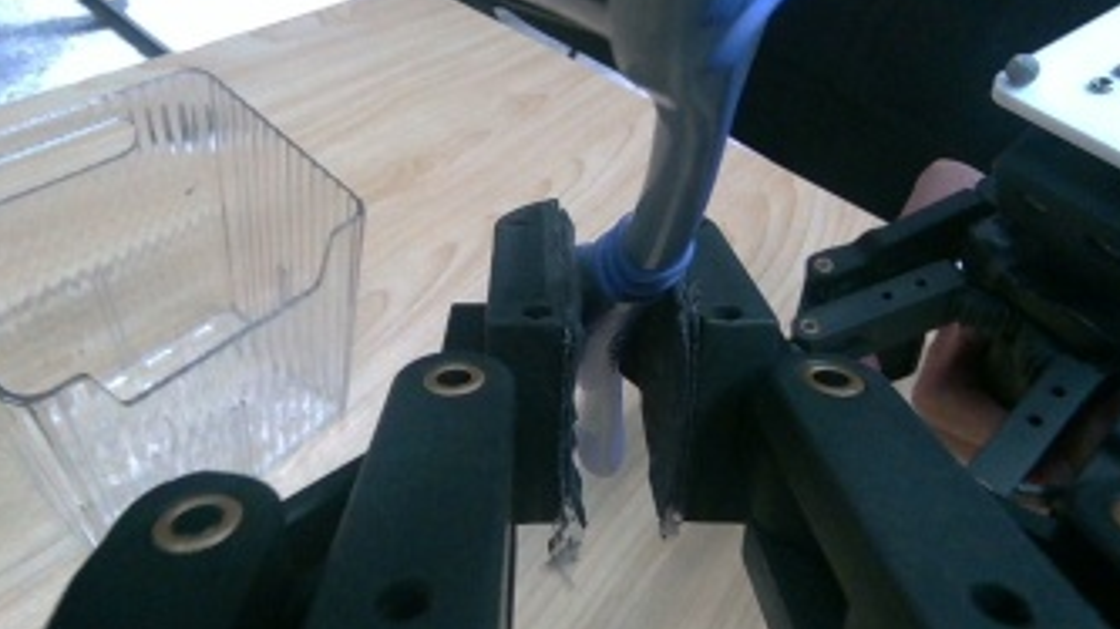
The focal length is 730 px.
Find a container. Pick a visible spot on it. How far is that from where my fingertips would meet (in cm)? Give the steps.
Where the fingertips would meet: pixel (593, 291), depth ≈ 11.4 cm
Container: pixel (119, 247), depth ≈ 26.9 cm
Forward = object depth - fingertip depth = 26.9 - 11.4 = 15.5 cm
Right of the fingertips ≈ -16.2 cm
Down from the fingertips ≈ -0.6 cm
Distance = √(forward² + right² + down²) = √(15.5² + (-16.2)² + (-0.6)²) = 22.4 cm
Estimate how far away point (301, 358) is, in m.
0.249
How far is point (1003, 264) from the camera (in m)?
0.194
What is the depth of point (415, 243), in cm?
38.0
